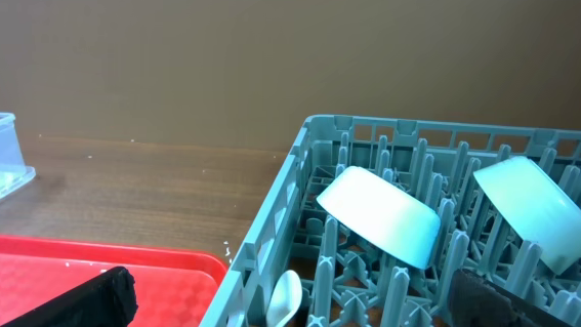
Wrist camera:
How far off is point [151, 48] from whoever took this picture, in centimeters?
60.3 cm
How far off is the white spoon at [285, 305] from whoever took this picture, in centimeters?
27.5 cm
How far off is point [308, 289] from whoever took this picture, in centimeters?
32.2 cm
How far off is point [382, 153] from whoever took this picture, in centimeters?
48.4 cm
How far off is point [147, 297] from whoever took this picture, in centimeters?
32.1 cm
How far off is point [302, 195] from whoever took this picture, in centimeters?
45.1 cm
